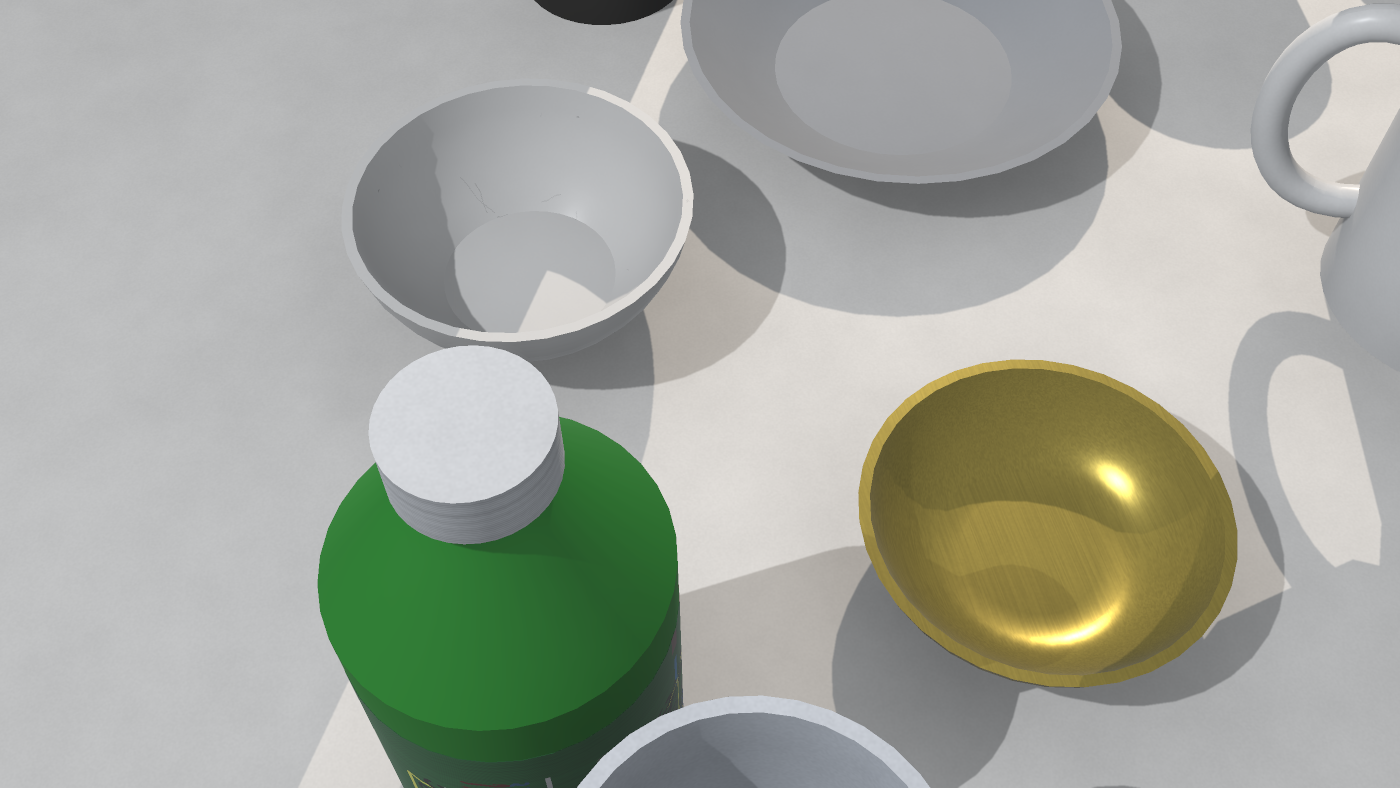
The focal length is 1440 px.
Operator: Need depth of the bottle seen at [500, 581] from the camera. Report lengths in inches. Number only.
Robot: 9.3
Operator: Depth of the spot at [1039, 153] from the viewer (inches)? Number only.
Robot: 17.1
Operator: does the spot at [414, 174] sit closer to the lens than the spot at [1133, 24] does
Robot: yes
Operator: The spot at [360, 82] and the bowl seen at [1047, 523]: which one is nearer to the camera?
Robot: bowl seen at [1047, 523]
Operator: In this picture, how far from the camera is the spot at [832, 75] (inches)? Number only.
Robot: 19.1
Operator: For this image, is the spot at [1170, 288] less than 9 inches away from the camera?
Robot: no
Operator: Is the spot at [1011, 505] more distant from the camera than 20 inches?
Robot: no
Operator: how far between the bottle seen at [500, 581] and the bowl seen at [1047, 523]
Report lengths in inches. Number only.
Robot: 7.7
